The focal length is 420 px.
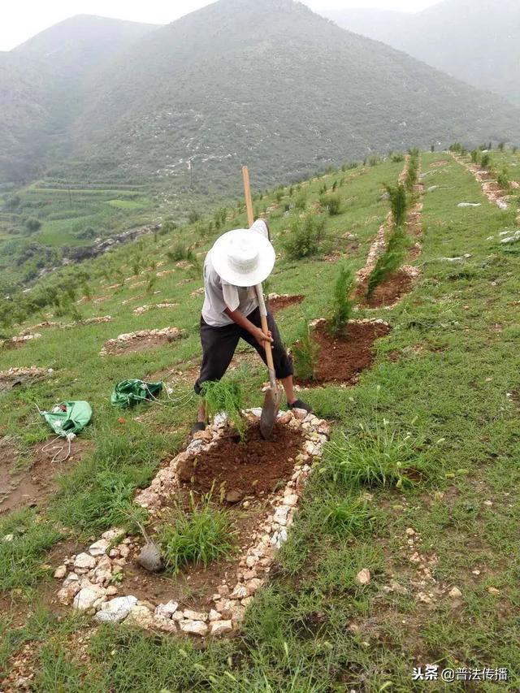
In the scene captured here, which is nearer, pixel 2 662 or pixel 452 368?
pixel 2 662

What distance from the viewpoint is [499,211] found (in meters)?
8.95

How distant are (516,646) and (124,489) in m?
2.86

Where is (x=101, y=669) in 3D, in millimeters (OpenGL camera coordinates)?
(-877, -1789, -2324)

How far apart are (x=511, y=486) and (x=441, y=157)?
817 inches

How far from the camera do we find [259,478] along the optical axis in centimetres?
345

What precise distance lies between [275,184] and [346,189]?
31.7m

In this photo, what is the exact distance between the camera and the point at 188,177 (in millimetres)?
53531

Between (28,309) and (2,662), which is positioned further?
(28,309)

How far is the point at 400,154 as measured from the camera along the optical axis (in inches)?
909

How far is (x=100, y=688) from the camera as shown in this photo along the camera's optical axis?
7.32 feet

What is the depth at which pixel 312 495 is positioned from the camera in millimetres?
3203

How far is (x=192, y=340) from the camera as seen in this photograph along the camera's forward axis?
24.1ft

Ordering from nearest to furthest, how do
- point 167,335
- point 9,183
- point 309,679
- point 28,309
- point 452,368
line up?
point 309,679, point 452,368, point 167,335, point 28,309, point 9,183

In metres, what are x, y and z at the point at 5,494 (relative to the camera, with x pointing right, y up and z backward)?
(-2.39, -1.39, -3.94)

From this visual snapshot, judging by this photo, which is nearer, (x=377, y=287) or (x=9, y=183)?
(x=377, y=287)

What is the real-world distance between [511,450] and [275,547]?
76.6 inches

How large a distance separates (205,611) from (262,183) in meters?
48.7

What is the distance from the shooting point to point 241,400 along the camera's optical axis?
3.96 meters

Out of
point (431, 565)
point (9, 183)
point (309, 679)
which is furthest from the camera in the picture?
point (9, 183)

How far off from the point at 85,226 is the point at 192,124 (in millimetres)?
25962

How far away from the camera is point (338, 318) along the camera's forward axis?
5.39 meters

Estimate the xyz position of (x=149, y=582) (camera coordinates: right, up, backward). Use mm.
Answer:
(-741, -1574, -2799)
